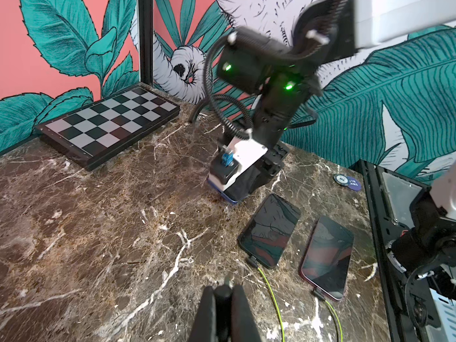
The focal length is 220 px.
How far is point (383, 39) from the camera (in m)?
0.224
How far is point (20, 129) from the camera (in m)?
0.455
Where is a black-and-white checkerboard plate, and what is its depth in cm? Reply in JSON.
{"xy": [95, 132], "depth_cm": 45.4}
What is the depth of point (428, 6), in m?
0.202
